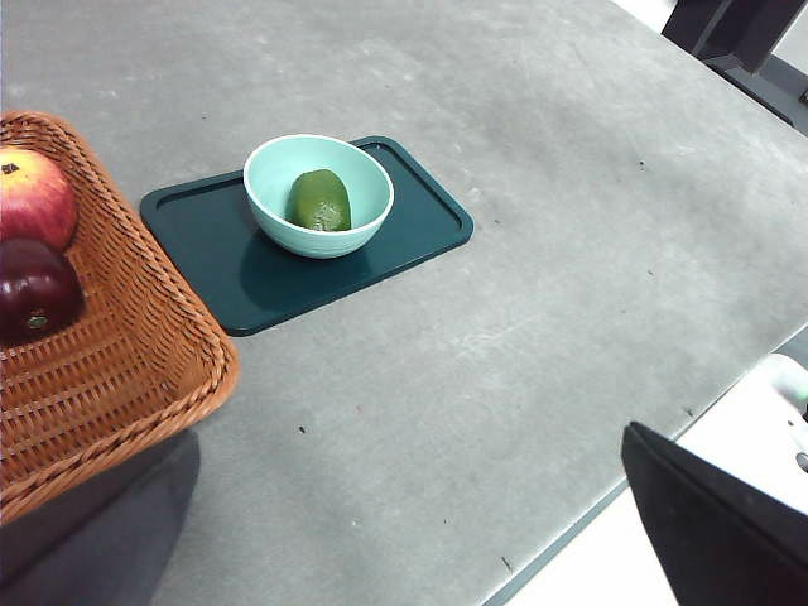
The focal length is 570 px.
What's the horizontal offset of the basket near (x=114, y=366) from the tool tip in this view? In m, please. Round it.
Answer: 0.20 m left
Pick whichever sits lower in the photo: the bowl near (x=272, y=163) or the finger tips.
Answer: the finger tips
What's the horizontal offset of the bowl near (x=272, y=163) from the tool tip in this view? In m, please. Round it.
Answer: 0.12 m left
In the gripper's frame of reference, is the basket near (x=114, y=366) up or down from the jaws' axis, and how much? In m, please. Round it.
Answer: 0.10 m down
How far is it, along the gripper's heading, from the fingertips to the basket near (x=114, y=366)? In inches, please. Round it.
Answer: roughly 9 in
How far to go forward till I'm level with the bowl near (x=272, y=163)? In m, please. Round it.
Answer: roughly 0.38 m
